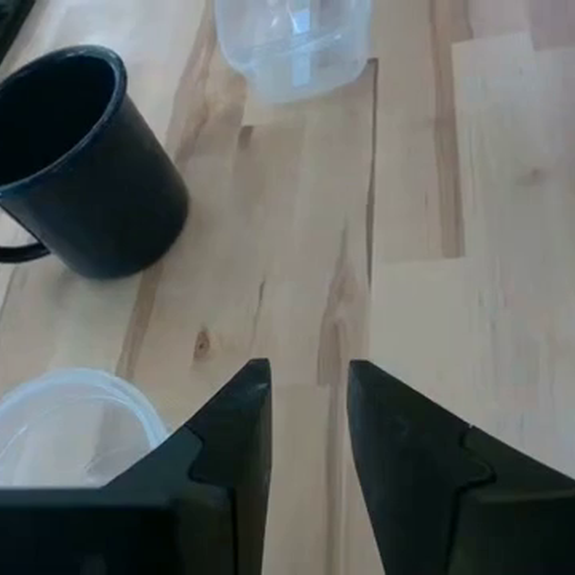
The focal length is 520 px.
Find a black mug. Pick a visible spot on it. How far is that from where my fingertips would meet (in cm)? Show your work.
Where the fingertips would meet: at (311, 382), depth ≈ 11.0 cm
Black mug: at (72, 192), depth ≈ 24.3 cm
Forward = object depth - fingertip depth = 24.3 - 11.0 = 13.3 cm
Right of the fingertips ≈ -10.0 cm
Down from the fingertips ≈ -6.6 cm
Total distance = sqrt(forward^2 + right^2 + down^2) = sqrt(13.3^2 + (-10.0)^2 + (-6.6)^2) = 17.9 cm
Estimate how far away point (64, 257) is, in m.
0.292
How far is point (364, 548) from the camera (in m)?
0.195
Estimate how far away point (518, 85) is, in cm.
28.2
